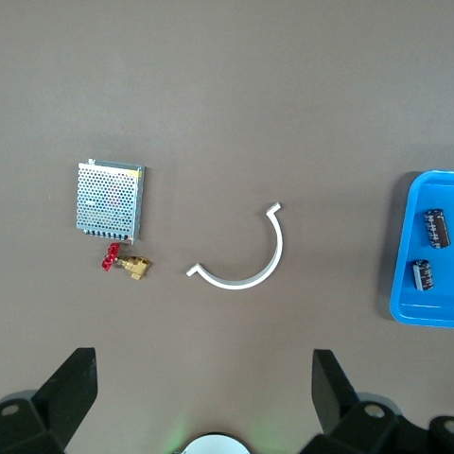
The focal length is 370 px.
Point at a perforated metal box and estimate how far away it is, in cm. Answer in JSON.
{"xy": [109, 186], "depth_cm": 59.9}
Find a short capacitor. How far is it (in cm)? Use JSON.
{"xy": [437, 231], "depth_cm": 59.3}
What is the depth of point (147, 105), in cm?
60.2
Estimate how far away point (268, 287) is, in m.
0.658
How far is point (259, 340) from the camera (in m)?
0.681
